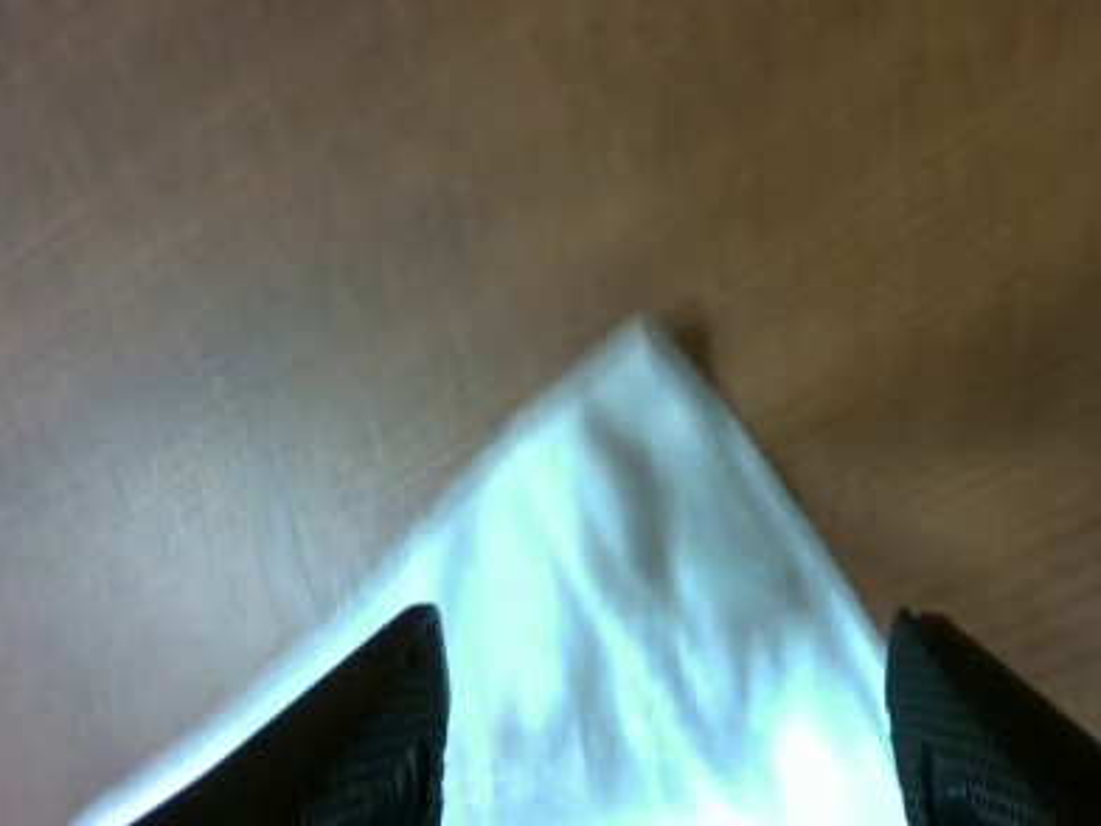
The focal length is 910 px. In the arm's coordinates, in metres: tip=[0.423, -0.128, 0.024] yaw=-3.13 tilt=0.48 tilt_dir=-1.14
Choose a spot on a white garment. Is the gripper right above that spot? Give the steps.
White garment: pixel (669, 647)
Where the gripper would land: (737, 569)
Offset right in the picture ~ -0.010 m
Offset up in the picture ~ -0.012 m
Picture right, in the arm's axes = (cos(yaw), sin(yaw)) = (cos(-3.13), sin(-3.13)) = (-1.000, -0.012)
Picture up, in the arm's axes = (-sin(yaw), cos(yaw)) = (0.012, -1.000)
Move = offset right * picture right + offset up * picture up = -0.010 * (-1.000, -0.012) + (-0.012) * (0.012, -1.000) = (0.010, 0.012) m
New position = tip + move = (0.423, -0.128) + (0.010, 0.012) = (0.433, -0.116) m
Length of the move = sqrt(0.010**2 + 0.012**2) = 0.016 m
Lined up (within 0.02 m)? 0.016 < 0.02, so yes
